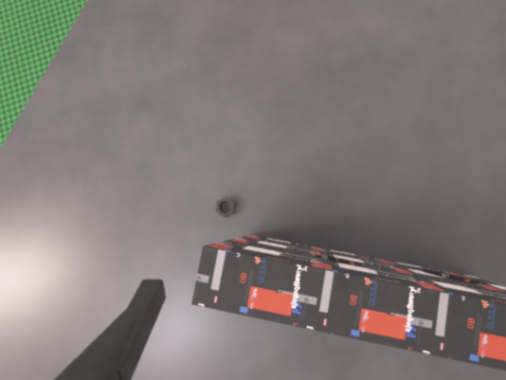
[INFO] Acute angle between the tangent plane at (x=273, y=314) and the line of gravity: 90 degrees
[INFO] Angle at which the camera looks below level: 80 degrees
